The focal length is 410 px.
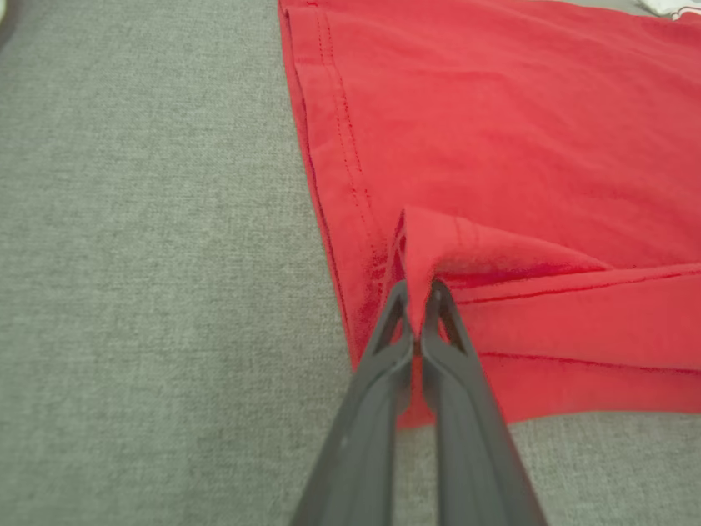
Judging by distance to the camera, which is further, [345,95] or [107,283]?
[345,95]

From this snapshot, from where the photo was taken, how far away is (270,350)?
0.404ft

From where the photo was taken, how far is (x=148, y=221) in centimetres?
13.9

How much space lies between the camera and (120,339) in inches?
4.86

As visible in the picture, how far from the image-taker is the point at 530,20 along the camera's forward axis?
19.7cm

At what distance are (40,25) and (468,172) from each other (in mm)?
189

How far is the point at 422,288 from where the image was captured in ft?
0.32

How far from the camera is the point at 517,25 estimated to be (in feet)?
0.64

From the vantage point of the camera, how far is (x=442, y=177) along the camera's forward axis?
14.6 centimetres

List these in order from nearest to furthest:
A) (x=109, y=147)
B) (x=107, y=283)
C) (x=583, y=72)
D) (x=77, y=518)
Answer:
1. (x=77, y=518)
2. (x=107, y=283)
3. (x=109, y=147)
4. (x=583, y=72)

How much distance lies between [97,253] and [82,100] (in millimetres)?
68

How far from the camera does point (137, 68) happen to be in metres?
0.17

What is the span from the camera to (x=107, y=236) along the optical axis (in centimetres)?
13.7

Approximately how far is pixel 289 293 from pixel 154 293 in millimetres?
39

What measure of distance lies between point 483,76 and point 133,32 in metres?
0.15

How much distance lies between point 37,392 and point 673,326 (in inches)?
7.42

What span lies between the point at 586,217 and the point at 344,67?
0.12m

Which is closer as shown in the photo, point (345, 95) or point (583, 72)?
point (345, 95)

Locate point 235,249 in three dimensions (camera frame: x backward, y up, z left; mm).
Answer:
(-135, 4, 36)

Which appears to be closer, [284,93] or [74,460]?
[74,460]

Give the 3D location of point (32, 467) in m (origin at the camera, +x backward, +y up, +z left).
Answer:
(-0.111, -0.051, 0.079)

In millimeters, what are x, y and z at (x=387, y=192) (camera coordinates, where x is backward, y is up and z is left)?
(-142, 25, -13)

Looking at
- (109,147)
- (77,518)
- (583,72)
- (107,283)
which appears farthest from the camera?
(583,72)
